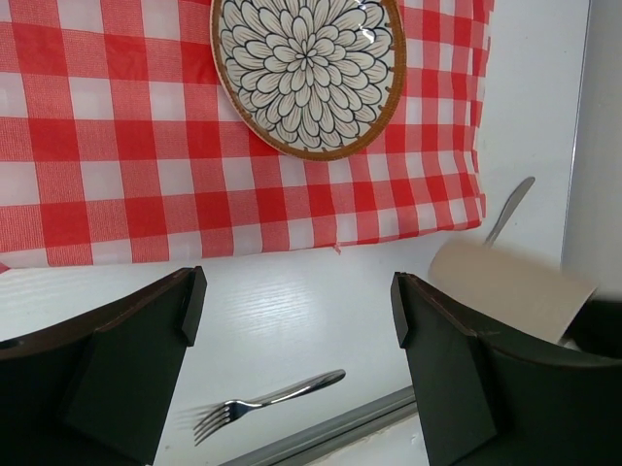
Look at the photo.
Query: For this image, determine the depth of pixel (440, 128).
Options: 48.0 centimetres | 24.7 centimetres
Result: 48.0 centimetres
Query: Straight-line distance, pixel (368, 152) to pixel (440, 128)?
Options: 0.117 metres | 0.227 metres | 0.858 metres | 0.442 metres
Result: 0.117 metres
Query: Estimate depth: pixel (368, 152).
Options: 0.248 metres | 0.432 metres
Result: 0.432 metres
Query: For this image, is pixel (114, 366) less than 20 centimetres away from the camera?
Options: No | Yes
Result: Yes
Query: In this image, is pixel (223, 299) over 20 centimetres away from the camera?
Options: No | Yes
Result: Yes
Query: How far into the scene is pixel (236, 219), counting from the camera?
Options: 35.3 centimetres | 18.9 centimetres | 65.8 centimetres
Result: 35.3 centimetres
